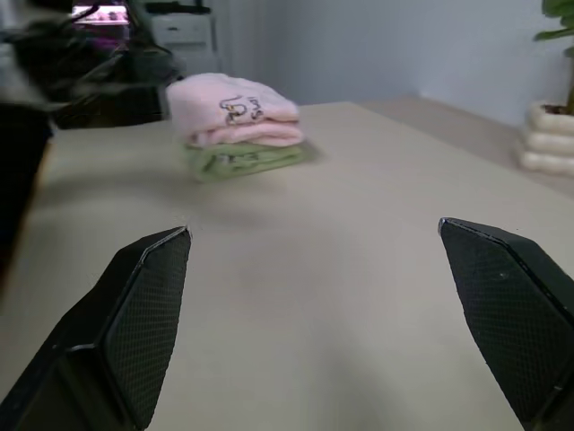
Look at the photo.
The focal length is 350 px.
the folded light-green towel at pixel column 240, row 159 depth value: 46.8 cm
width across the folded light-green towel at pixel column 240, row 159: 4.2 cm
